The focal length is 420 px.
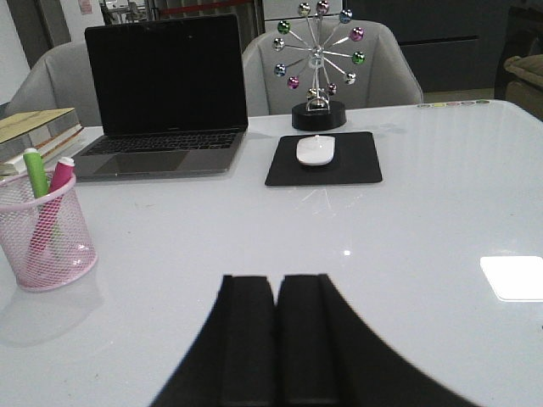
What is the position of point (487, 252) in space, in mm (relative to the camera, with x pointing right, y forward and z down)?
(213, 411, 57)

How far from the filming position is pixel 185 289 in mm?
406

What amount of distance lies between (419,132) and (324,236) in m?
0.356

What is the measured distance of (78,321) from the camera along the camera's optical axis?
38.2 cm

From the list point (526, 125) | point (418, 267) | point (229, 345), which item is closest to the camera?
point (229, 345)

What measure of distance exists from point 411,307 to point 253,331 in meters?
0.300

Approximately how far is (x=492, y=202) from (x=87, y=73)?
44.11 inches

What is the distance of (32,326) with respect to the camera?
382mm

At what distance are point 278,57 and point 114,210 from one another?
0.643 metres

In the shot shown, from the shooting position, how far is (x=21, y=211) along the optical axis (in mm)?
387

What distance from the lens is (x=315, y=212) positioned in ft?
1.679

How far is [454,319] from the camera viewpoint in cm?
33.9

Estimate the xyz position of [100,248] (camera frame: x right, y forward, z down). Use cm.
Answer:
(-19.6, 48.9, 6.3)

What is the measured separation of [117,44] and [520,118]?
0.743 meters

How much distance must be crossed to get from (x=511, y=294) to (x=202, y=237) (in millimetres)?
313

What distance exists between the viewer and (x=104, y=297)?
40.9 centimetres

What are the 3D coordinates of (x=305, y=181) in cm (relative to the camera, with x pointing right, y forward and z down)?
(5.2, 58.7, -1.7)

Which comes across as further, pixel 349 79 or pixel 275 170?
pixel 349 79

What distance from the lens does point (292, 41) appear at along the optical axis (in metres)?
1.051

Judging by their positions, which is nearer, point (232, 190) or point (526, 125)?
point (232, 190)

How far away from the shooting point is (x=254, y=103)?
1.020 metres

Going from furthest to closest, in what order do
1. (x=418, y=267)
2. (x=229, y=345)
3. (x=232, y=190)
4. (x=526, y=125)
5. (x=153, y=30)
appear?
(x=153, y=30), (x=526, y=125), (x=232, y=190), (x=418, y=267), (x=229, y=345)
